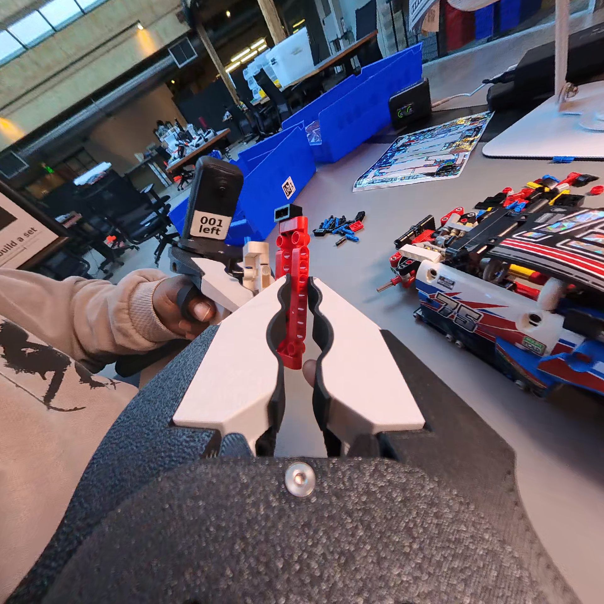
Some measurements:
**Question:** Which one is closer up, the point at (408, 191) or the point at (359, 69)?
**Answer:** the point at (408, 191)

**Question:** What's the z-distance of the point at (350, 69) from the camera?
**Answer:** about 2875 millimetres

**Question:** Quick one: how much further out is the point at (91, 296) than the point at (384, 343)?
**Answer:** about 260 millimetres

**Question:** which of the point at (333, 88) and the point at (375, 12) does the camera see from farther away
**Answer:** the point at (375, 12)

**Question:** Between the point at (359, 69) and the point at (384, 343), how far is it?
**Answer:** about 4130 millimetres

